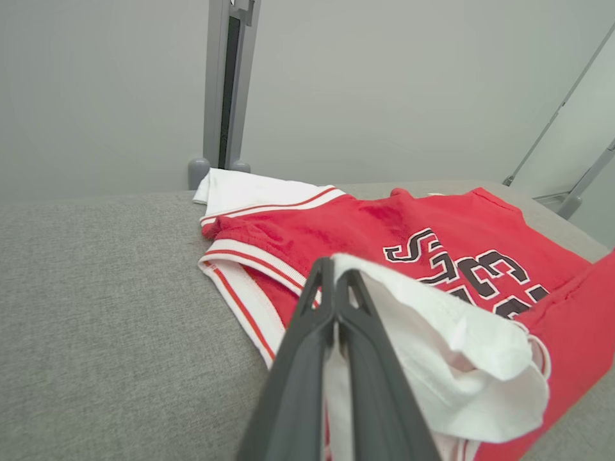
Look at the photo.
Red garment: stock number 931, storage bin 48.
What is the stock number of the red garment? The stock number of the red garment is 931.
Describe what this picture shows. A dark gripper reaches over crumpled red and white clothing lying on a grey surface, with pale panels behind it.
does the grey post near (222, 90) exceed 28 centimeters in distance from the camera Yes
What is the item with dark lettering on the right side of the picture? It is a red garment with white trim, which looks like a sports jersey.
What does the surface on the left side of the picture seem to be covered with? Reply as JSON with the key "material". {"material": "grey woven fabric"}
